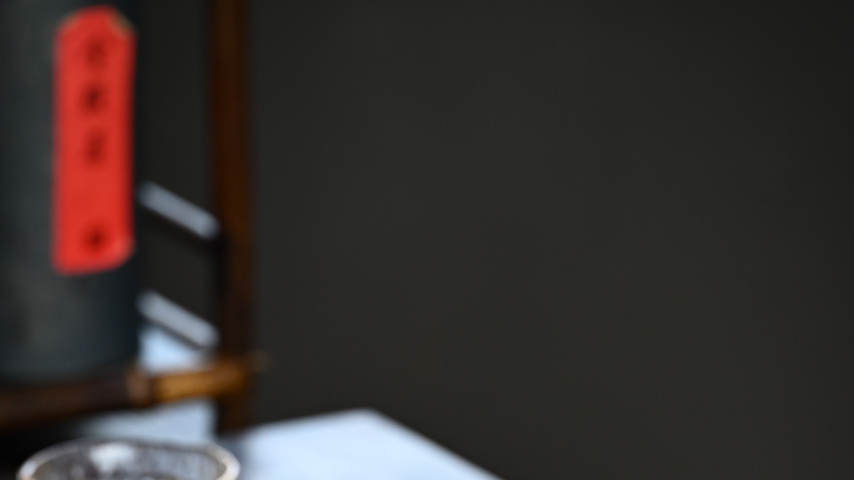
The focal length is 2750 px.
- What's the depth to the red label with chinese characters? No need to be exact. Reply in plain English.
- In camera coordinates, the red label with chinese characters has a depth of 1.3 metres.
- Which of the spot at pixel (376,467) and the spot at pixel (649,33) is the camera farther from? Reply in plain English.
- Seen from the camera, of the spot at pixel (376,467) and the spot at pixel (649,33) the further one is the spot at pixel (649,33).
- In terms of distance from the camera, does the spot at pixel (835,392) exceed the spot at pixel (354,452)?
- yes
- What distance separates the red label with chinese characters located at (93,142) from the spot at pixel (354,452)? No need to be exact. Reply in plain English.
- The 3D distance between the red label with chinese characters located at (93,142) and the spot at pixel (354,452) comes to 0.2 metres.
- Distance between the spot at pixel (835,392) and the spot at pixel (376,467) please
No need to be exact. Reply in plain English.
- Measured in 3D, the distance from the spot at pixel (835,392) to the spot at pixel (376,467) is 0.4 metres.
